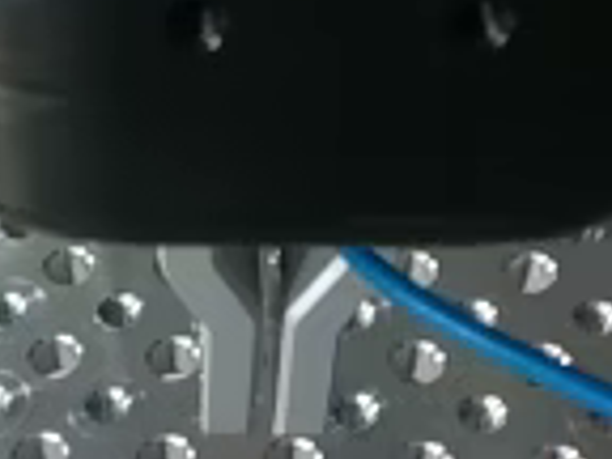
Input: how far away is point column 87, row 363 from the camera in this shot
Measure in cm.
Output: 21.3 cm
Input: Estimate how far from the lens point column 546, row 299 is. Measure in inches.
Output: 8.8 in
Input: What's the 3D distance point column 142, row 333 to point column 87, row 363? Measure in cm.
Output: 1.1 cm
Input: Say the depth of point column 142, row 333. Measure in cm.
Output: 21.7 cm
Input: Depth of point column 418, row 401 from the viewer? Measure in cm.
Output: 20.9 cm
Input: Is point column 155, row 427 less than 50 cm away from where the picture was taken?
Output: yes
